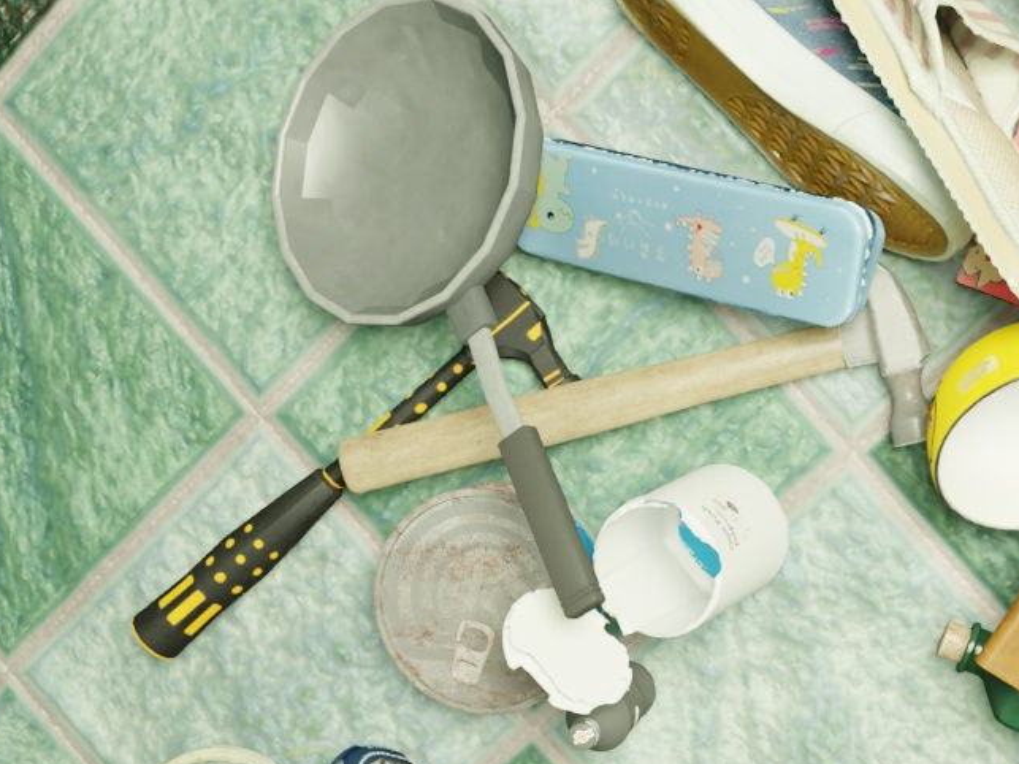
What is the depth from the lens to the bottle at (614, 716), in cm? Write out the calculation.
Edges: (572, 744), (654, 681)
True size across the view ≈ 5.7 cm
Apparent size = √((654 − 572)² + (744 − 681)²) = 103 px
Focal length ≈ 1450 px
Distance = focal length × true size ÷ apparent size = 1450 × 5.7 ÷ 103 = 80.2 cm
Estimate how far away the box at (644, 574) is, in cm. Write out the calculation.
Edges: (523, 671), (765, 482)
True size across the view ≈ 16.1 cm
Apparent size = √((765 − 523)² + (671 − 482)²) = 307 px
Distance = focal length × true size ÷ apparent size = 1450 × 16.1 ÷ 307 = 76.0 cm
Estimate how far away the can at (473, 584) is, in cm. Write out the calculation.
Edges: (471, 485), (470, 713)
True size across the view ≈ 13.1 cm
Apparent size = √((471 − 470)² + (713 − 485)²) = 228 px
Distance = focal length × true size ÷ apparent size = 1450 × 13.1 ÷ 228 = 83.3 cm
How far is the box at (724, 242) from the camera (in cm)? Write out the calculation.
Edges: (536, 194), (874, 275)
True size across the view ≈ 18.0 cm
Apparent size = √((874 − 536)² + (275 − 194)²) = 348 px
Distance = focal length × true size ÷ apparent size = 1450 × 18.0 ÷ 348 = 75.0 cm
